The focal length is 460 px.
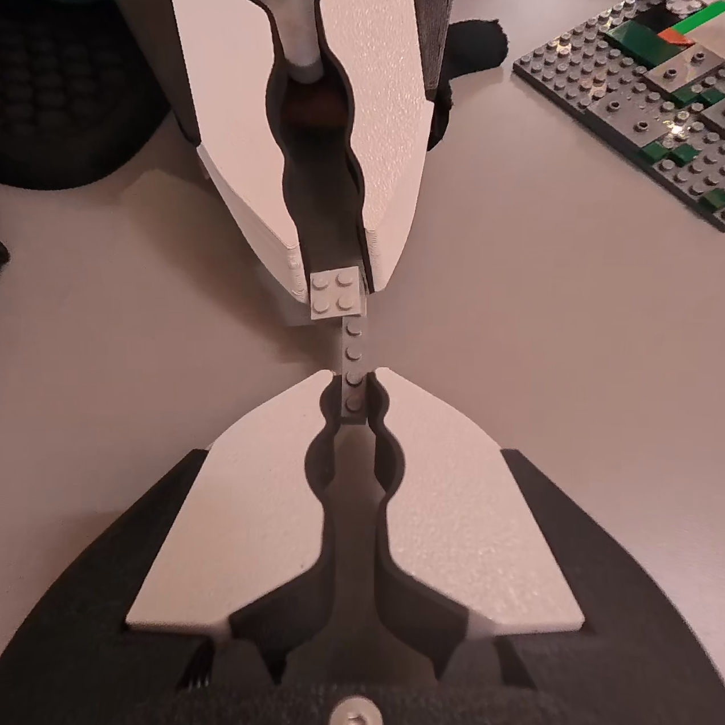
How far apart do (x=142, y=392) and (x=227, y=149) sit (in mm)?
97

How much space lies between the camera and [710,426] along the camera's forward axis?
0.506 feet

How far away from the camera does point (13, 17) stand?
277 mm

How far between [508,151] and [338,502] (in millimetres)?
173

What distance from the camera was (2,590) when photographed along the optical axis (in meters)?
0.15

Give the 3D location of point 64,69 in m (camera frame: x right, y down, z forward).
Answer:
(-0.153, -0.147, 0.249)

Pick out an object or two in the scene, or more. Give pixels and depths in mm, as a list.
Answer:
- brick (337,297): 145 mm
- narrow grey studded plate (354,361): 140 mm

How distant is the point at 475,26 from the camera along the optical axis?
24.6cm

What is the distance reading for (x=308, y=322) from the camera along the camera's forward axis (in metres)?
0.19

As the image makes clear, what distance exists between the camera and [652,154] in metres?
0.20

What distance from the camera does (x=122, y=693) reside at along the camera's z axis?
0.169 ft

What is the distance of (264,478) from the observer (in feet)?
0.28

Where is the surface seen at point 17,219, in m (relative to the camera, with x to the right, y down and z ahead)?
(-0.171, -0.068, 0.232)

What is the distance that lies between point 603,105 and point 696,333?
113mm
